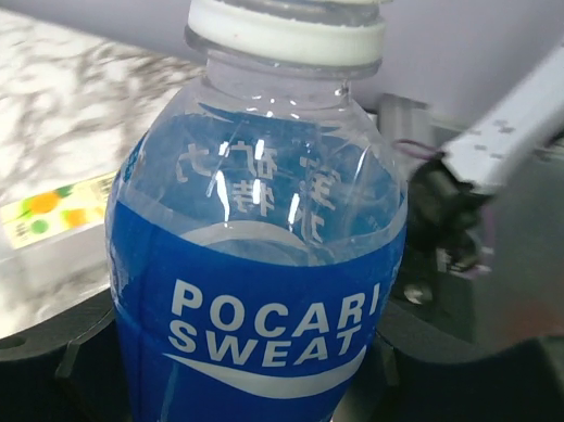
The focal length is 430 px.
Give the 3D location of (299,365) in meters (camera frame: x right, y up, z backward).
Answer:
(0.003, -0.025, -0.069)

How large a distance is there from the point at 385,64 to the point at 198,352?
74.5 centimetres

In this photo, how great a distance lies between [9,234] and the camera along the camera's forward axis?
0.390 metres

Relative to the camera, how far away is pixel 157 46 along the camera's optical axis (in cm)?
76.2

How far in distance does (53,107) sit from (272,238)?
2.131ft

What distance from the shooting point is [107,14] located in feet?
2.393

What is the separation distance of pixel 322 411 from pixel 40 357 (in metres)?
0.051

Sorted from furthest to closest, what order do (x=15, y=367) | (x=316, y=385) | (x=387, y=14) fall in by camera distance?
(x=387, y=14), (x=316, y=385), (x=15, y=367)

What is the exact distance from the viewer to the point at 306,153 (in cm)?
6.9

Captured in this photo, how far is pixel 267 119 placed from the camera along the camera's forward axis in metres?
0.069

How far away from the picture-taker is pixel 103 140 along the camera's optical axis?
0.586 meters

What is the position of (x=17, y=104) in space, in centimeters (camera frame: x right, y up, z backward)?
(-37.9, 15.3, -58.9)

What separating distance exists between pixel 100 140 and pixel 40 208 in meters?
0.200

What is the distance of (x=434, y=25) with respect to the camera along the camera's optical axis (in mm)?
667

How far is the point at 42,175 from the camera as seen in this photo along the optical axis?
1.742 feet

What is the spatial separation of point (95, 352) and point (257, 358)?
3.3 cm

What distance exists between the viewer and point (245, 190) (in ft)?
0.209

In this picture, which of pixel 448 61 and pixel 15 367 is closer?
pixel 15 367

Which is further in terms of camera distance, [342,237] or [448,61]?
[448,61]

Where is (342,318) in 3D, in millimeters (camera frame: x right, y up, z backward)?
(10, -17, -68)

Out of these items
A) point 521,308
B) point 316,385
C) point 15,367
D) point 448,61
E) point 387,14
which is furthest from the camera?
point 448,61

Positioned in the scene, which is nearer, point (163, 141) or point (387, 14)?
point (163, 141)

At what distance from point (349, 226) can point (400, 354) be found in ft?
0.074
